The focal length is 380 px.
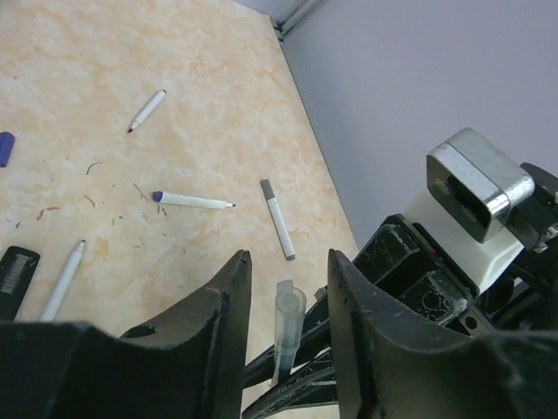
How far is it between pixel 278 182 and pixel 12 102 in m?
0.342

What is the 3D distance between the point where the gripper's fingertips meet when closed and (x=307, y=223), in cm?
44.7

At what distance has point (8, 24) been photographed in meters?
0.383

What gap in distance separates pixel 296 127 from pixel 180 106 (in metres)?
0.237

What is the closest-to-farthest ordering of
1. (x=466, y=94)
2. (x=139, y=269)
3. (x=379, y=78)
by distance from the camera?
1. (x=139, y=269)
2. (x=466, y=94)
3. (x=379, y=78)

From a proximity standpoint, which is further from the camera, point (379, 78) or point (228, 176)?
point (379, 78)

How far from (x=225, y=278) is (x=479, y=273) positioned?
13.7cm

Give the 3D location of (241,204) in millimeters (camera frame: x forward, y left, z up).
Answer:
(510, 51, 6)

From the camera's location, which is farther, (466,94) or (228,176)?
(466,94)

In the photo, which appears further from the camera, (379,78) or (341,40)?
(341,40)

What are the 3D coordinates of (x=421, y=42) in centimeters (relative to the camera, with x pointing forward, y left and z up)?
(64.0, -24.6, 28.8)

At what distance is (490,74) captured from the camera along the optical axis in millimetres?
572

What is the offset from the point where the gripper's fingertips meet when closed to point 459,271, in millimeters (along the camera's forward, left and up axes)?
(40, -88, -12)

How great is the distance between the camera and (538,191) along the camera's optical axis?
158 mm

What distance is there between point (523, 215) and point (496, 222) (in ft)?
0.037

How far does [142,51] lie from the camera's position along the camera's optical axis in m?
0.494

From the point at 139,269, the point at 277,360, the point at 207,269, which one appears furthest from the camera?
the point at 207,269

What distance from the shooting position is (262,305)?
472mm

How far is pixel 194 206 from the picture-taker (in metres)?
0.452

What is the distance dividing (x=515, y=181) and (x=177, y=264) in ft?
1.114

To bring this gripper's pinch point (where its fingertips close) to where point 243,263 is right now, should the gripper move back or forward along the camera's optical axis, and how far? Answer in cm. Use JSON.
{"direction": "back", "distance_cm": 2.5}

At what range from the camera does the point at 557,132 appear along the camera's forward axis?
0.520 meters

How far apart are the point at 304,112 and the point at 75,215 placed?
1.543ft

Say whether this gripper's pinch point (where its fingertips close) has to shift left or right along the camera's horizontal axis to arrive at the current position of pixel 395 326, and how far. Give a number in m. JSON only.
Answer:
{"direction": "right", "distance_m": 0.019}

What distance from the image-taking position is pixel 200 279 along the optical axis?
1.392ft

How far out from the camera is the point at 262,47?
0.700 metres

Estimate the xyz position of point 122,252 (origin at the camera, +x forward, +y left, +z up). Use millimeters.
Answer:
(375, 155, -43)
